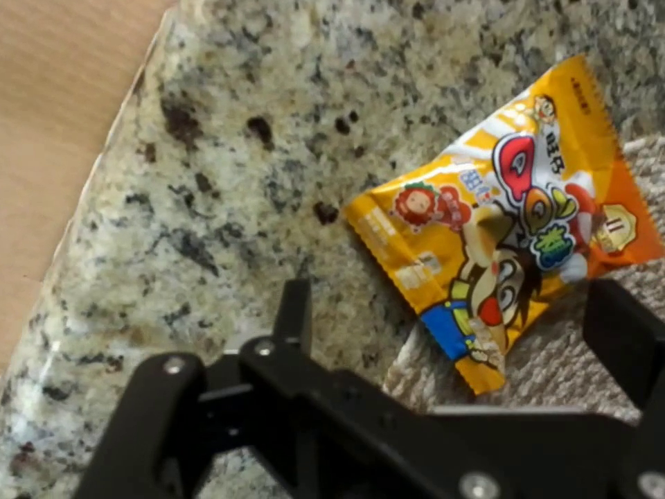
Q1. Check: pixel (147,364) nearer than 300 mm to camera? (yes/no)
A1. yes

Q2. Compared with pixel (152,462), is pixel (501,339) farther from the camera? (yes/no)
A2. yes

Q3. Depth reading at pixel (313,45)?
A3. approx. 164 mm

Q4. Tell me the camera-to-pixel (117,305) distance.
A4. approx. 153 mm

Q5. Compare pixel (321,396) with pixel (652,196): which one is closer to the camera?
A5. pixel (321,396)

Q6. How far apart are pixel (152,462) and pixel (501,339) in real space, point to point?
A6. approx. 139 mm

